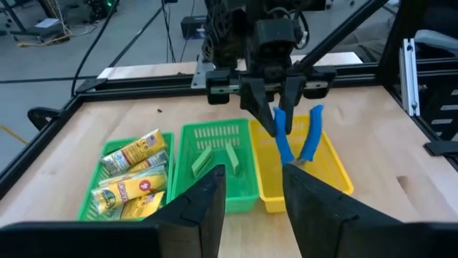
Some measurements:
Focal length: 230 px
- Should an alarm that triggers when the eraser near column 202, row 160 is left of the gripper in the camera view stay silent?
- No.
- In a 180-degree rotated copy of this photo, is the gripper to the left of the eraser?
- Yes.
